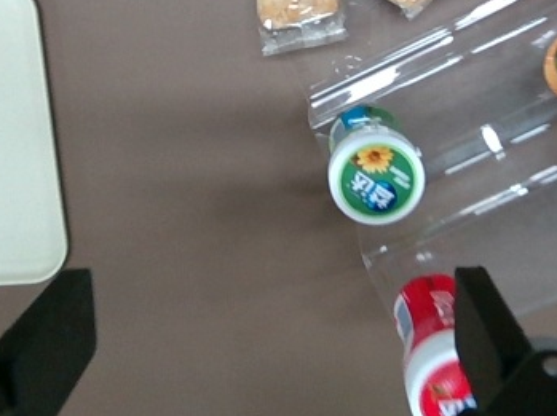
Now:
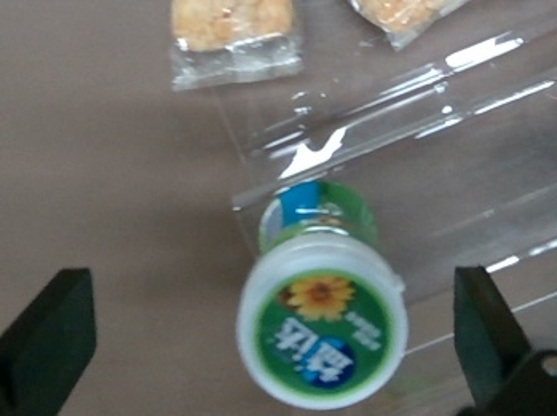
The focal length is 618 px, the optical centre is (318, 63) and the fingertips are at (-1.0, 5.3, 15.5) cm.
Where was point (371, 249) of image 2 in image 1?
[401, 134]
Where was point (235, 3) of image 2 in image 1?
out of view
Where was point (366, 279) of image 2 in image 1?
[399, 148]
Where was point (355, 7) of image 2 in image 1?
out of view
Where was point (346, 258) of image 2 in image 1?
[387, 137]
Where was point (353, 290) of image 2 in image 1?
[392, 154]
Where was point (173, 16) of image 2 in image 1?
[258, 6]
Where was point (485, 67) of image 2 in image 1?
[472, 28]
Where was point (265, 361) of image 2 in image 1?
[346, 198]
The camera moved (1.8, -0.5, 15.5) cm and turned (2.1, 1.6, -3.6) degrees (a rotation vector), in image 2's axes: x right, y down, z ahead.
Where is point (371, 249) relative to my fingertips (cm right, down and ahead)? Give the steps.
Same point in image 1: (401, 134)
Lens distortion: small
Corrected for the turn = (401, 134) rotated by (-2.1, -1.6, 3.6) degrees = (379, 161)
Disparity in y = 161 - 249 = -88 px
Pixels from centre = 161 - 63 = 98 px
Depth = (focal length * move down - pixels from centre * move ahead) / disparity = (618 * (-0.5) - 98 * 15.5) / (-88) = (-309 - 1519) / (-88) = -1828 / (-88) = 20.8 cm
Right of the camera = (x - centre x) * depth / focal length = (371 - 318) * 20.8 / 618 = 1.8 cm
Down from the camera = (y - centre y) * depth / focal length = (249 - 63) * 20.8 / 618 = 6.3 cm
Offset = (right, down, depth) - fingertips = (1.8, 6.3, 20.8) - (-1.0, 5.3, 15.5) = (2.8, 1.0, 5.3) cm
Between the fingers? no
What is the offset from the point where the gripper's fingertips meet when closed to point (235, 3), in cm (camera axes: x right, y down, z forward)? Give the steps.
Same point in image 1: out of view, so can't triangulate
Estimated depth: about 30.3 cm
Right of the camera = (x - centre x) * depth / focal length = (235 - 318) * 30.3 / 618 = -4.1 cm
Down from the camera = (y - centre y) * depth / focal length = (3 - 63) * 30.3 / 618 = -2.9 cm
Offset = (right, down, depth) - fingertips = (-4.1, -2.9, 30.3) - (-1.0, 5.3, 15.5) = (-3.1, -8.2, 14.8) cm
Between the fingers? no
